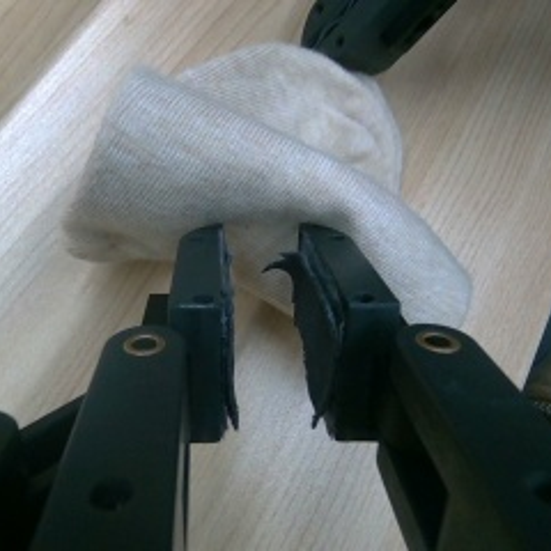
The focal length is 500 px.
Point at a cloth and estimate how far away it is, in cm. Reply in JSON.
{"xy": [249, 143], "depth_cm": 8.5}
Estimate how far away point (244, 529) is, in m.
0.124
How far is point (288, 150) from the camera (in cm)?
8.5
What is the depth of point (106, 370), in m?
0.065
